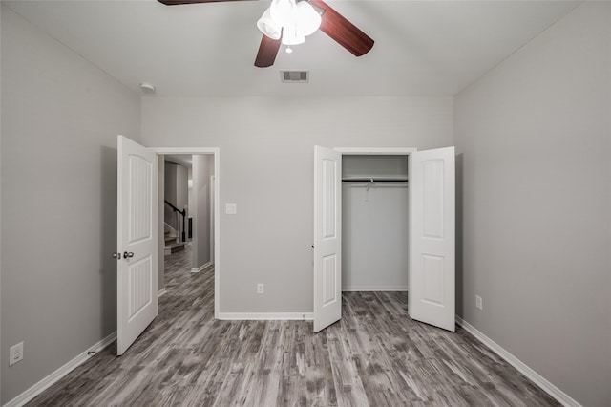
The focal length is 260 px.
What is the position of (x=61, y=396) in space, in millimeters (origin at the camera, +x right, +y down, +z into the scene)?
(-1788, 1417, 1887)

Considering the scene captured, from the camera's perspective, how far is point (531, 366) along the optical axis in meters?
2.09

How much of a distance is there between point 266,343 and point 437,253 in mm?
2085

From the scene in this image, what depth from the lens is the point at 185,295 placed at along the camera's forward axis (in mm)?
3920

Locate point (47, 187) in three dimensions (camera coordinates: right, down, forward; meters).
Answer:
(-2.00, -0.12, 1.99)

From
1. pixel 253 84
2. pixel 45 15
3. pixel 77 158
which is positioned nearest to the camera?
pixel 45 15

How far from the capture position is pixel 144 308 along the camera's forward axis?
2.83 metres

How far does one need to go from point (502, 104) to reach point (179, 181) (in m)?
9.01

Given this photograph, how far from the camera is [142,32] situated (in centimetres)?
201

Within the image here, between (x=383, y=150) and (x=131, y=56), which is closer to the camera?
(x=131, y=56)

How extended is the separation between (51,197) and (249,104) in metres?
2.10

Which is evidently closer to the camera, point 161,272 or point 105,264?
point 105,264

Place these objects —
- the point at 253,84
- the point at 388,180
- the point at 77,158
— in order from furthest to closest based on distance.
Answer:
the point at 388,180 → the point at 253,84 → the point at 77,158

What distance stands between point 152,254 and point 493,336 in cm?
369

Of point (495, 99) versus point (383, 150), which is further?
point (383, 150)

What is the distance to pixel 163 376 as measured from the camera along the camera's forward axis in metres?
2.09

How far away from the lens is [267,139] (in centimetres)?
317

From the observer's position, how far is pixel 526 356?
213 centimetres

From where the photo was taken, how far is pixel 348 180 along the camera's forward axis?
4.06 meters

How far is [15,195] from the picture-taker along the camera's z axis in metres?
1.79

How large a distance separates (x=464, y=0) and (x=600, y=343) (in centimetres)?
236

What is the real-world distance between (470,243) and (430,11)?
228 cm

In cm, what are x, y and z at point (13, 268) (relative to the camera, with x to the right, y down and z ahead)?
(-201, 45, 177)
